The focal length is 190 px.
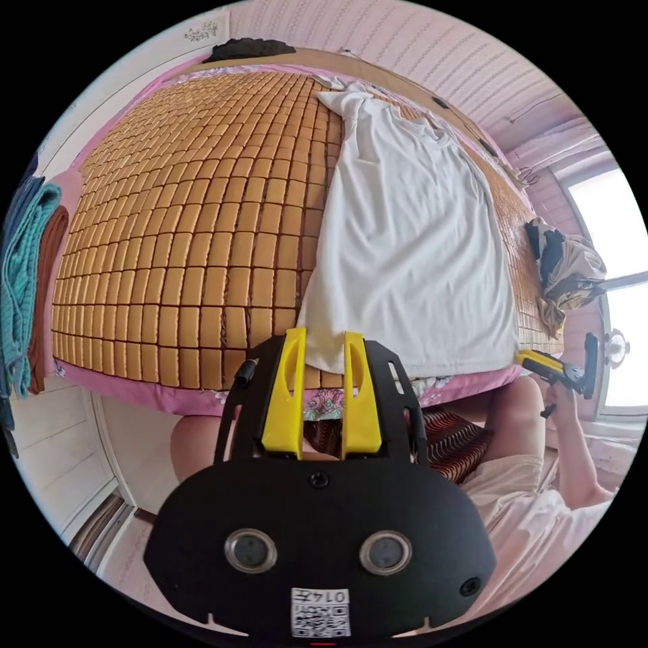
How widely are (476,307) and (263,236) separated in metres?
0.372

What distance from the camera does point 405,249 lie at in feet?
0.797

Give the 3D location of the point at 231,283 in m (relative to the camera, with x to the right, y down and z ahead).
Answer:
(-0.102, -0.051, 0.185)

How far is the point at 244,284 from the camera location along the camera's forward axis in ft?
0.618

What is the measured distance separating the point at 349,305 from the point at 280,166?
8.83 inches

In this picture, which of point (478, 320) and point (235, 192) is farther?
point (478, 320)

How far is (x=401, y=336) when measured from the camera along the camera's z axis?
0.766 feet

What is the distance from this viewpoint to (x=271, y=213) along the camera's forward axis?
19.9cm

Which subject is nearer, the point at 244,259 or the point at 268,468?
the point at 268,468

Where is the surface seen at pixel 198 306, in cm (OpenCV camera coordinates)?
(-13.8, -2.6, 17.6)

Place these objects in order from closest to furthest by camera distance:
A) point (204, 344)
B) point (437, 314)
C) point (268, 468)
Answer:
1. point (268, 468)
2. point (204, 344)
3. point (437, 314)

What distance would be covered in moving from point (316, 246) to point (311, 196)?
3.06 inches

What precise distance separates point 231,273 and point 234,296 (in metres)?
0.026

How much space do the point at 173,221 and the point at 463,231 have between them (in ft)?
1.634

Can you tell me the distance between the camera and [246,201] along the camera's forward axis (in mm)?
192

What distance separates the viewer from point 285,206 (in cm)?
20.5

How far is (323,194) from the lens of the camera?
219 mm

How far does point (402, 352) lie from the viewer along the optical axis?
23.4 cm

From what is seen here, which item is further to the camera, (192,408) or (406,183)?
(406,183)

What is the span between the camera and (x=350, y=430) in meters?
0.065

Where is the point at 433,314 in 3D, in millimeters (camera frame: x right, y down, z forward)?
(154, -24, 252)

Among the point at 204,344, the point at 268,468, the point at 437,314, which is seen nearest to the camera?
the point at 268,468

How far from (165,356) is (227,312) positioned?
0.090 m
